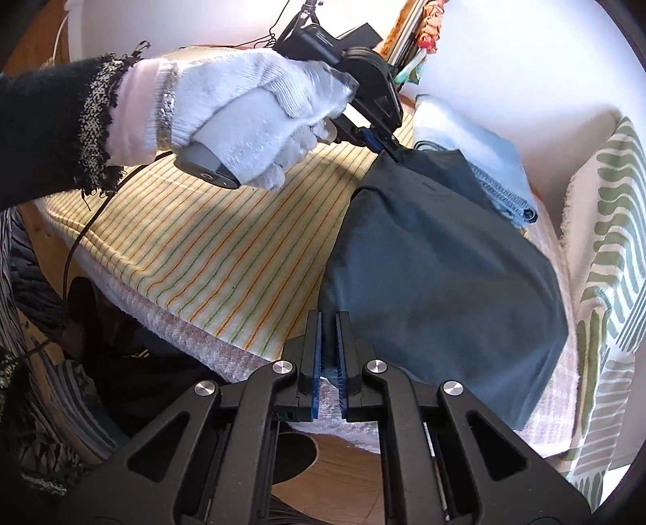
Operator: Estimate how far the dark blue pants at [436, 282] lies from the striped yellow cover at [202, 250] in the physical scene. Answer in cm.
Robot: 17.3
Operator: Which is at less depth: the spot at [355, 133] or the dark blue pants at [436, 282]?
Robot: dark blue pants at [436, 282]
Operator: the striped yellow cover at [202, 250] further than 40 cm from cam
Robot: no
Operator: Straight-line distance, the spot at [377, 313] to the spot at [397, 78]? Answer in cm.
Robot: 51.6
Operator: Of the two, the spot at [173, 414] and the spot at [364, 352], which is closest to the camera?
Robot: spot at [173, 414]
